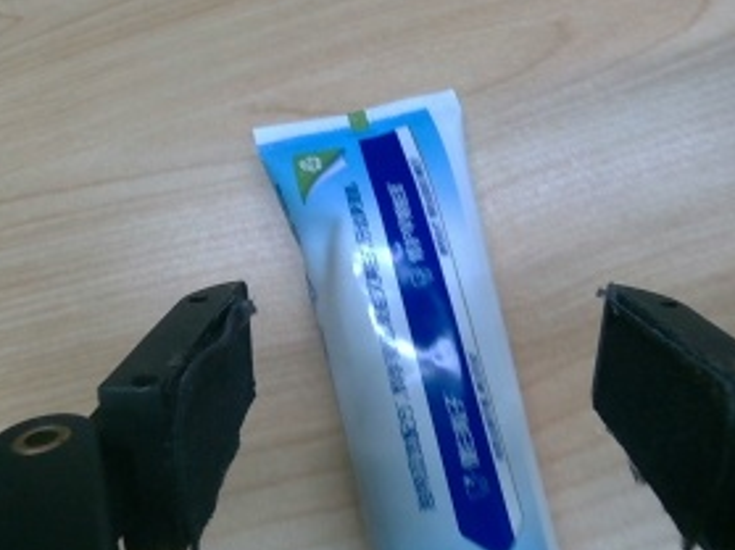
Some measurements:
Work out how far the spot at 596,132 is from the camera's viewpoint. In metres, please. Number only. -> 0.162
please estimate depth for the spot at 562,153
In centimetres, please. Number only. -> 16.2
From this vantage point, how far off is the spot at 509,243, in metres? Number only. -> 0.157
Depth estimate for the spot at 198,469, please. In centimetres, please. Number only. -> 7.6
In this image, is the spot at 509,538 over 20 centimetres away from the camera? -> no
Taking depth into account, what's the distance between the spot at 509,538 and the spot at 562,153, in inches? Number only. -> 4.1
